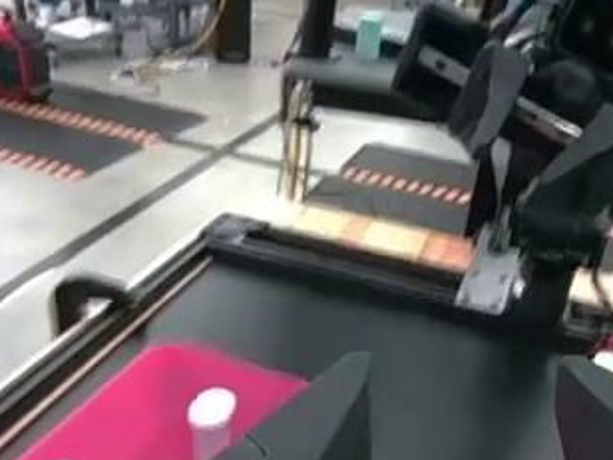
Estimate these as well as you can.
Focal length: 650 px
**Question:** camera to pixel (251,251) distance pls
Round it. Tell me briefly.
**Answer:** Along the camera's viewing axis, pixel (251,251) is 73 cm out.

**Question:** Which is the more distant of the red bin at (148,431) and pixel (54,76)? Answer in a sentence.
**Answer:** Of the red bin at (148,431) and pixel (54,76), the one farther from the camera is pixel (54,76).

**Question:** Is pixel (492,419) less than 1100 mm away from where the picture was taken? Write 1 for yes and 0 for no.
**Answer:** 1

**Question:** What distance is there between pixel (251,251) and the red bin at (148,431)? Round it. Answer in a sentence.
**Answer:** distance from pixel (251,251) to the red bin at (148,431) is roughly 27 cm

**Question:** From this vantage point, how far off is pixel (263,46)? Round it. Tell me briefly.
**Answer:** Pixel (263,46) has a depth from the camera of 477 cm.

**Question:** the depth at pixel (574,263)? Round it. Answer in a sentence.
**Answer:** In this image, the depth of pixel (574,263) is roughly 59 cm.

